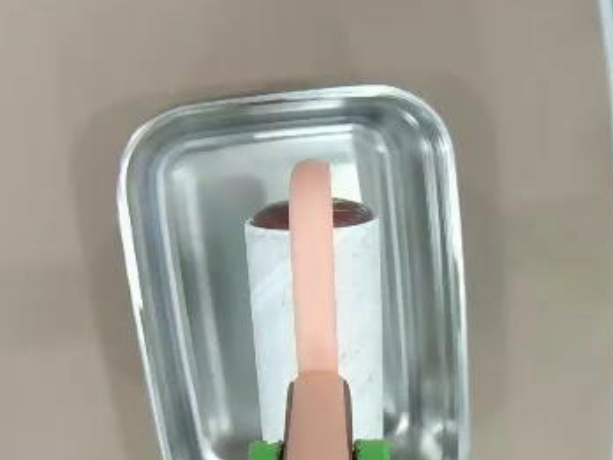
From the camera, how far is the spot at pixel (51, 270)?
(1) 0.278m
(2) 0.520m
1
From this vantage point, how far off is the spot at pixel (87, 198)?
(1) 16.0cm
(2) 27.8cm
2
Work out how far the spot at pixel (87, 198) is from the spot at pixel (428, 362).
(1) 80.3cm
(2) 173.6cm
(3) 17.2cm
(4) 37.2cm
3
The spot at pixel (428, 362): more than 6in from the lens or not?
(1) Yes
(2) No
1
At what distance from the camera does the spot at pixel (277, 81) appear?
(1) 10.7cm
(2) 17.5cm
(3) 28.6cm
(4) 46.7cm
3
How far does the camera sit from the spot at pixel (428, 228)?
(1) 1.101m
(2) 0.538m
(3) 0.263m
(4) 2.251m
3
